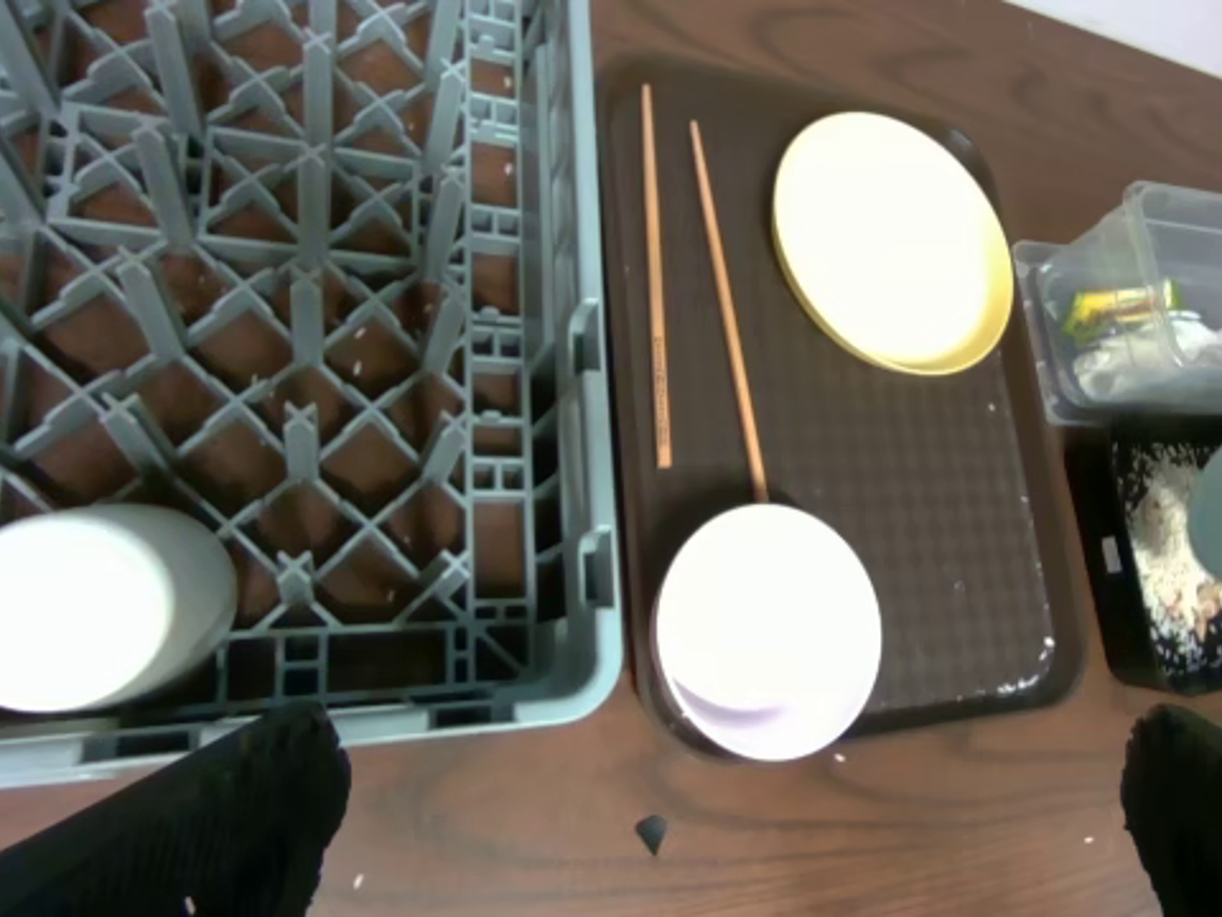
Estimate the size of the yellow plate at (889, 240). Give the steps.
True size ~ 18.5 cm
Edge pixels: (810, 125), (970, 364)
Apparent size = sqrt((970 - 810)**2 + (364 - 125)**2) = 288 px
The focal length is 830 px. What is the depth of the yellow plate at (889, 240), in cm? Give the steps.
Depth = focal length * true size / apparent size = 830 * 18.5 / 288 = 53.3 cm
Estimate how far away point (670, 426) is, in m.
0.449
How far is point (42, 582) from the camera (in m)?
0.236
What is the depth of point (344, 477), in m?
0.370
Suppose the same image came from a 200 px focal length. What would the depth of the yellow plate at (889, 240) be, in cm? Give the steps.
Depth = focal length * true size / apparent size = 200 * 18.5 / 288 = 12.8 cm
